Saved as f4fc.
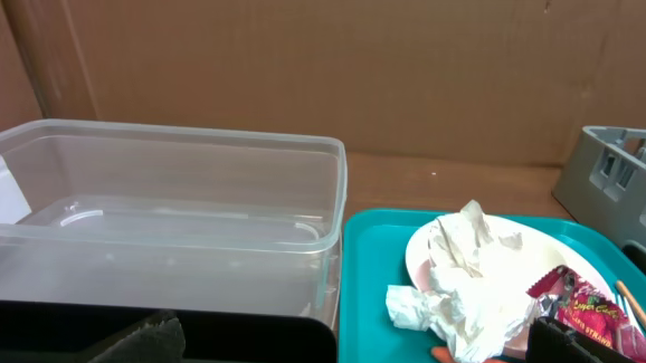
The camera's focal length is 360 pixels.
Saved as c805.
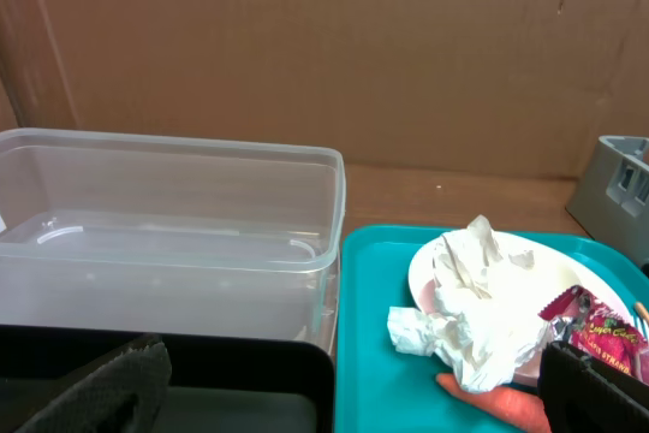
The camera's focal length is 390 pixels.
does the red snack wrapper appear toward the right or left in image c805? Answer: right
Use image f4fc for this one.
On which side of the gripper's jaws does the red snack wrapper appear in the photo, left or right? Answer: right
